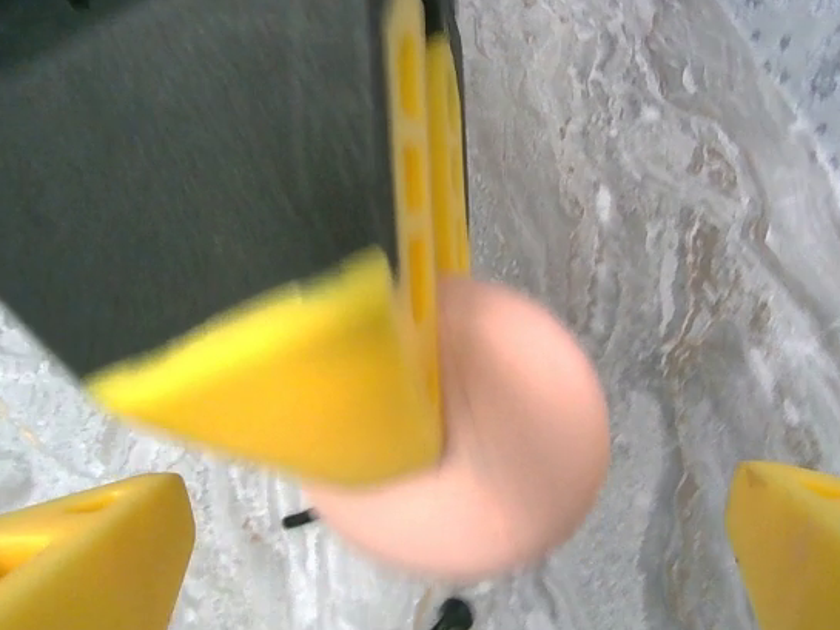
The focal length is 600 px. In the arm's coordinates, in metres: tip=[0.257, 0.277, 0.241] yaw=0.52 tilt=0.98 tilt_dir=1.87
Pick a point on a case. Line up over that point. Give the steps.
Case: at (497, 438)
Going straight down, the gripper lands at: (458, 496)
Offset right in the image ≈ 0.000 m
Offset up in the image ≈ 0.004 m
Image right, in the arm's axes = (cos(yaw), sin(yaw)) = (cos(0.52), sin(0.52)) = (0.868, 0.497)
Image up, in the arm's axes = (-sin(yaw), cos(yaw)) = (-0.497, 0.868)
Move = offset right · image right + offset up · image up = 0.000 · (0.868, 0.497) + 0.004 · (-0.497, 0.868) = (-0.002, 0.003) m
Goal = tip + move = (0.257, 0.277) + (-0.002, 0.003) = (0.255, 0.280) m
Length of the move = √((-0.002)² + 0.003²) = 0.004 m
Lined up already (within 0.02 m)? 0.004 < 0.02, so yes
